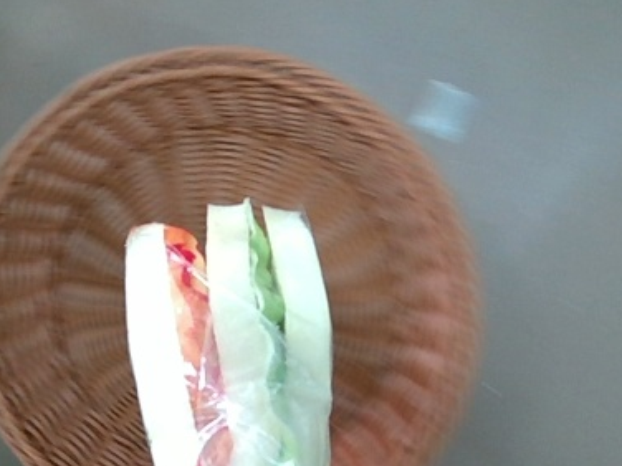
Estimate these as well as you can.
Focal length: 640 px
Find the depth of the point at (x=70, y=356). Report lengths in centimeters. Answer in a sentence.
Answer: The range from the camera to the point at (x=70, y=356) is 40.3 centimetres.
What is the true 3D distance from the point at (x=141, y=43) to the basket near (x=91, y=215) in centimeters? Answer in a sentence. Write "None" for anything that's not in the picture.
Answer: A straight line from the point at (x=141, y=43) to the basket near (x=91, y=215) would be 11.1 centimetres long.
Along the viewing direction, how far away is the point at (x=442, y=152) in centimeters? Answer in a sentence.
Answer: Judging by eye, the point at (x=442, y=152) is 40.1 centimetres from the camera.
